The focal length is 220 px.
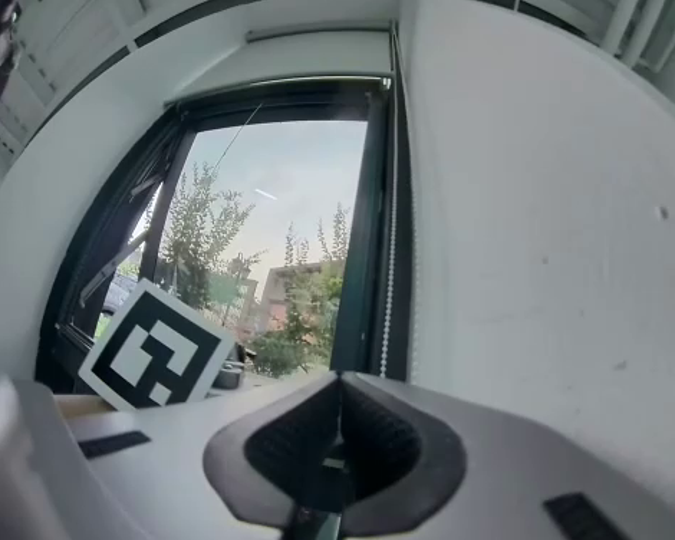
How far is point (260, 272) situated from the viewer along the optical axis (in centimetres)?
51.3

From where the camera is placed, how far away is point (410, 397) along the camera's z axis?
7.4cm

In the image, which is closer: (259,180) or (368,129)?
(368,129)

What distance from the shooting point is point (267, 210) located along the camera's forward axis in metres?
0.54

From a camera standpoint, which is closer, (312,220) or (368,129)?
(368,129)

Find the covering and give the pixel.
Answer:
(313, 35)

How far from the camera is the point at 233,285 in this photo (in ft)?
1.70

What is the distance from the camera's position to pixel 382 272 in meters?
0.25

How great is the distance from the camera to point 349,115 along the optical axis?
0.54 m

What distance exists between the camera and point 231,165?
0.59m

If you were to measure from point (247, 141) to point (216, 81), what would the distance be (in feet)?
0.75

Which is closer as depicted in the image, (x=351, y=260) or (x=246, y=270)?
(x=351, y=260)

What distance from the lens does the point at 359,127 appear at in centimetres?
55.5

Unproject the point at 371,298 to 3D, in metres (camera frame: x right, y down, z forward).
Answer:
(0.042, 0.035, 0.263)

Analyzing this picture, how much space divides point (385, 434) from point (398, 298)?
0.559 ft

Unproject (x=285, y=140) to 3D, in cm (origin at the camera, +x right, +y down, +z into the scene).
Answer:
(-16.0, -39.1, 58.3)

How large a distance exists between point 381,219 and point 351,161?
32.2cm

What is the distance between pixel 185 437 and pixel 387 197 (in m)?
0.32
